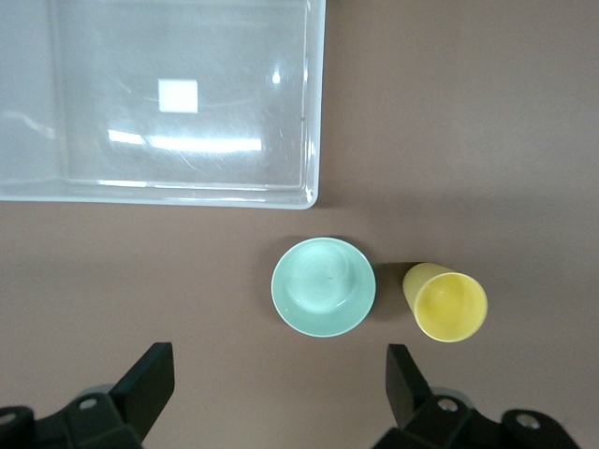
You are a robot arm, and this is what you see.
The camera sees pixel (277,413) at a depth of 0.488 m.
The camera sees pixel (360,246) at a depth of 0.453 m.
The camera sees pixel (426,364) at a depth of 0.478 m.
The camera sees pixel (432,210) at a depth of 0.445 m.
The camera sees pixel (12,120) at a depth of 0.368 m.
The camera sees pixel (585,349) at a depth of 0.474 m.
